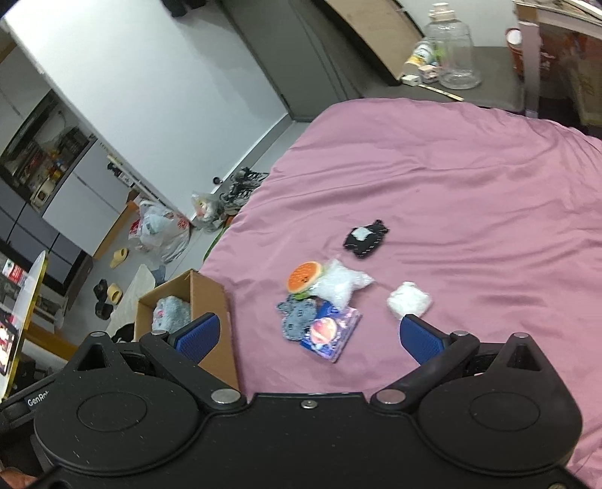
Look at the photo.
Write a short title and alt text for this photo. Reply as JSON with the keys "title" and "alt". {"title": "Small items on a pink sheet", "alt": "A black gripper over a pink sheet with a purple packet and several small soft items, beside an open cardboard box."}
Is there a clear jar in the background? Yes, a clear jar stands near the top of the photo.
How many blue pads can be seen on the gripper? Two blue pads can be seen on the gripper.
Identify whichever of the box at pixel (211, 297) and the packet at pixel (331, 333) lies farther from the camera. The box
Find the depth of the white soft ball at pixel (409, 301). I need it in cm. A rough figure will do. Roughly 29 centimeters
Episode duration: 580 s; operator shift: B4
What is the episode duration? 580 s
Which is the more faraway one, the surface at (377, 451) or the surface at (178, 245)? The surface at (178, 245)
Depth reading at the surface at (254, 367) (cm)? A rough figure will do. Roughly 38 centimeters
